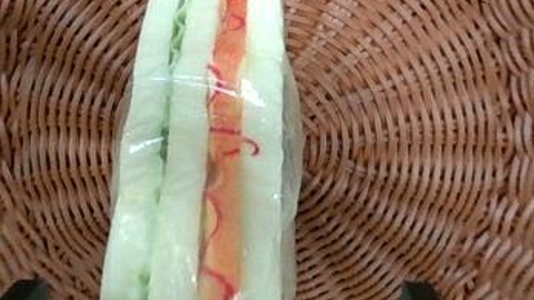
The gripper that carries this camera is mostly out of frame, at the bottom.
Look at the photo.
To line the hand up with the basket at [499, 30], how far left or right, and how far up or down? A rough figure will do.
4 inches to the right, 3 inches up

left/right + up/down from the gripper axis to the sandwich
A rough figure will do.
0 inches to the left, 1 inch up

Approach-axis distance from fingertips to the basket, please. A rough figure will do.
4 inches

